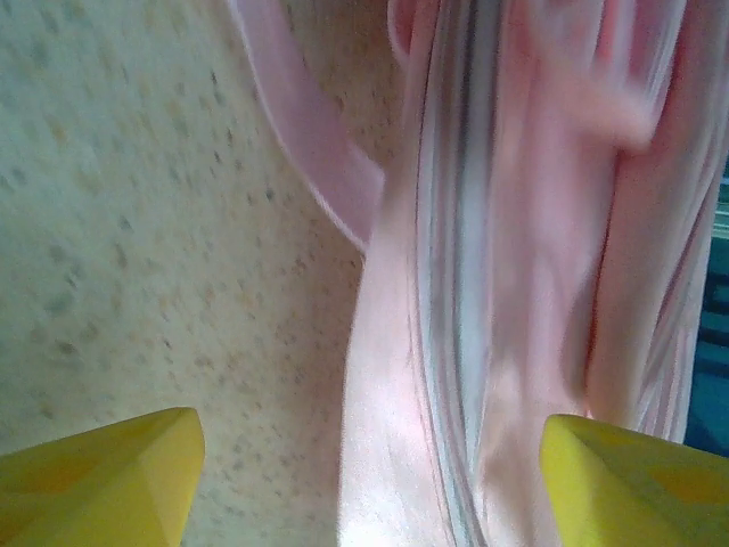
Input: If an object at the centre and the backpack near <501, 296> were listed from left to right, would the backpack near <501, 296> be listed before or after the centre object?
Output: after
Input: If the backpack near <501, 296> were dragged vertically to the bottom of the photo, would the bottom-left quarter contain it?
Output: no
